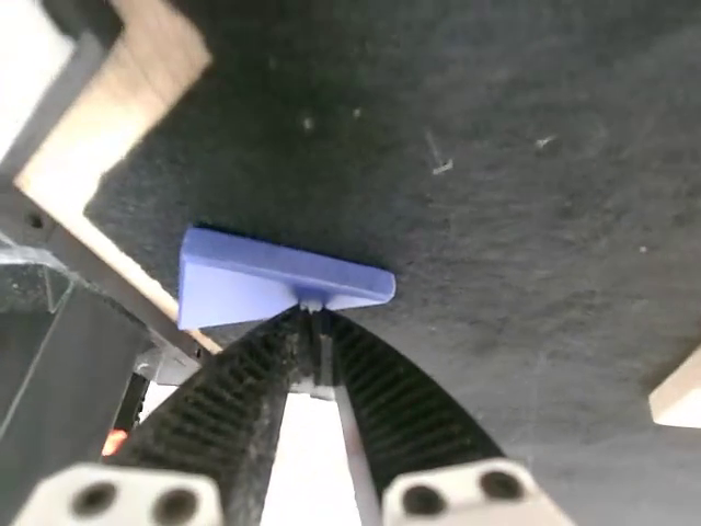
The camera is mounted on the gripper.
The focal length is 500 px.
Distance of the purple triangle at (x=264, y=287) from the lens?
11.0 cm.
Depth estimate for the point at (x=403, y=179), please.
8.3 cm.
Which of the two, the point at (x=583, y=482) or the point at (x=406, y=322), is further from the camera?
The point at (x=583, y=482).
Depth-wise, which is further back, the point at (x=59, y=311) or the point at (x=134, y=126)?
The point at (x=59, y=311).
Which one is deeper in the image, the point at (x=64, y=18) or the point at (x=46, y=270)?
The point at (x=46, y=270).
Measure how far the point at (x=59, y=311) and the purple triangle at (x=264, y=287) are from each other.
5.7 cm.
